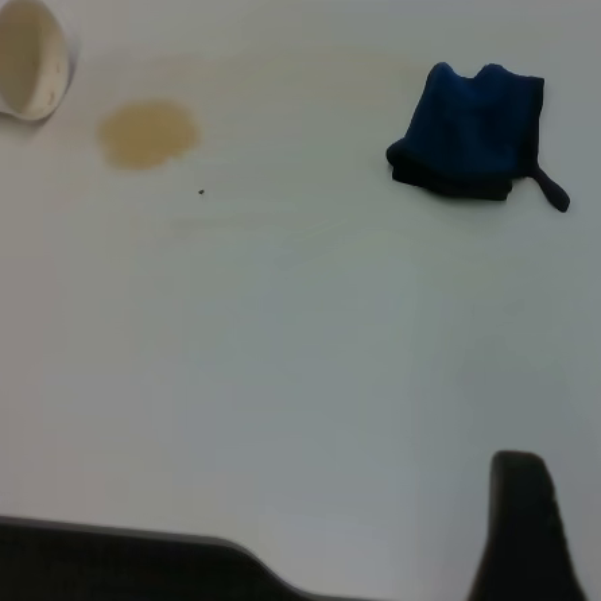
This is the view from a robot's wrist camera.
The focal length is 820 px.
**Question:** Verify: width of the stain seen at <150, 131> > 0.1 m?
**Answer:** no

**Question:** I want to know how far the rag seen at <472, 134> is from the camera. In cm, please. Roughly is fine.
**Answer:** 61 cm

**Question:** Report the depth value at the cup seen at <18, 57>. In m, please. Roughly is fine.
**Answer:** 0.62 m

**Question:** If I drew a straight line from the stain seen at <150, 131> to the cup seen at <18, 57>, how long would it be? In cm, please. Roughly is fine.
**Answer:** 11 cm

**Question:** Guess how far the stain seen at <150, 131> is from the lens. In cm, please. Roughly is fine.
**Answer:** 63 cm

